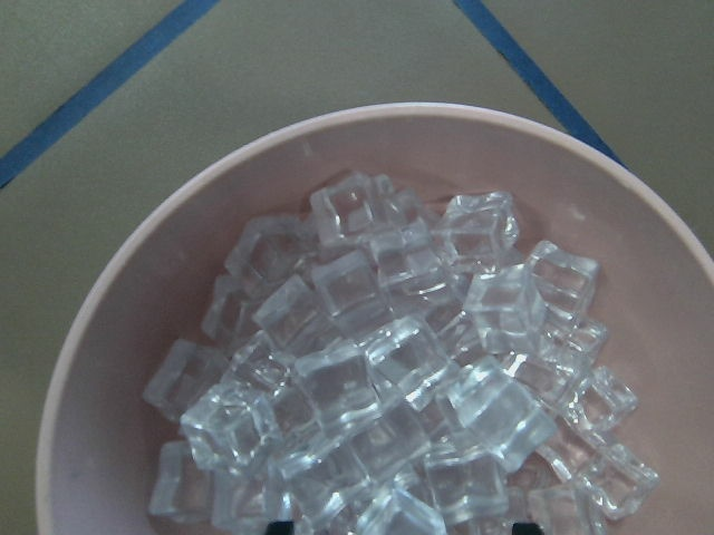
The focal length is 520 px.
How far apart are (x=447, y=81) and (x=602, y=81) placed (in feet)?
0.247

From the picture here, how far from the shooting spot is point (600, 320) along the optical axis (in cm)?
19.6

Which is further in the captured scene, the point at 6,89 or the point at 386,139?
the point at 6,89

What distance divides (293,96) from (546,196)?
0.123 meters

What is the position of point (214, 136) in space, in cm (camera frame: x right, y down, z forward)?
(-6.4, -5.8, 23.1)

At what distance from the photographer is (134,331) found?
157 millimetres

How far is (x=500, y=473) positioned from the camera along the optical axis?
7.17 inches

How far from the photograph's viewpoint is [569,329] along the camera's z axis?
0.631ft

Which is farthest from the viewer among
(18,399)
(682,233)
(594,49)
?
(594,49)

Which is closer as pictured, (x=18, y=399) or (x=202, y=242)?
(x=202, y=242)

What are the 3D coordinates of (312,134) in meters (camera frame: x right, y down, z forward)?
(-0.012, -0.036, 0.141)

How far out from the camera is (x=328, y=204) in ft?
0.580

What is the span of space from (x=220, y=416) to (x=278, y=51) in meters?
0.160

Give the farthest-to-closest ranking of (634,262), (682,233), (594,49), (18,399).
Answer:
(594,49) → (18,399) → (634,262) → (682,233)

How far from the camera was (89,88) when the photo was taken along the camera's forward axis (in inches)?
8.95

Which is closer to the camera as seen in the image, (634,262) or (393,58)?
(634,262)

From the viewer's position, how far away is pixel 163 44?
23.0cm

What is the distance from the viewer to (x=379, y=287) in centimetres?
18.1

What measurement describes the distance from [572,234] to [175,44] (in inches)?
7.36

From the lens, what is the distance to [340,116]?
13.9 cm

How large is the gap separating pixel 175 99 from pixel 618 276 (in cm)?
19.6

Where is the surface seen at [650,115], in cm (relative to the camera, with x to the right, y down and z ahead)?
(14.1, -7.2, 24.7)

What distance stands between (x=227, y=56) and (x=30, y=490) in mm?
211
